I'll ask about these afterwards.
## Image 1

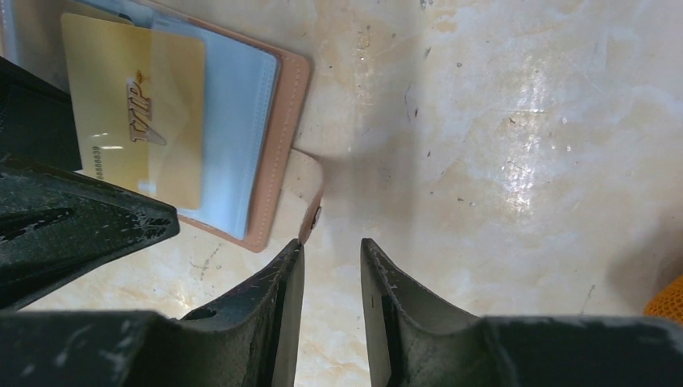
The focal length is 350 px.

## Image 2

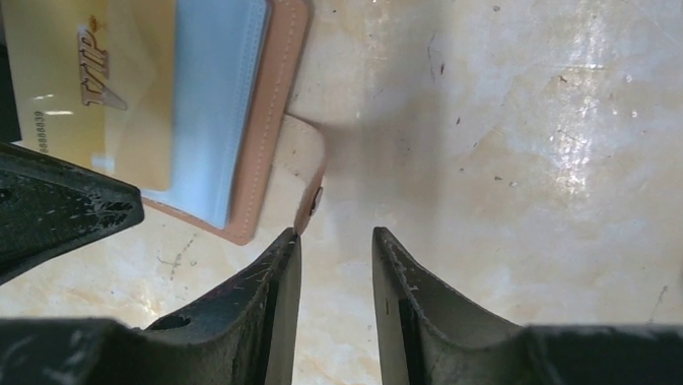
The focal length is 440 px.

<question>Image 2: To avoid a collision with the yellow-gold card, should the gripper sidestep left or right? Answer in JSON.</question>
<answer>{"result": "right"}</answer>
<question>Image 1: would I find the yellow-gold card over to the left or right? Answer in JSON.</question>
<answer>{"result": "left"}</answer>
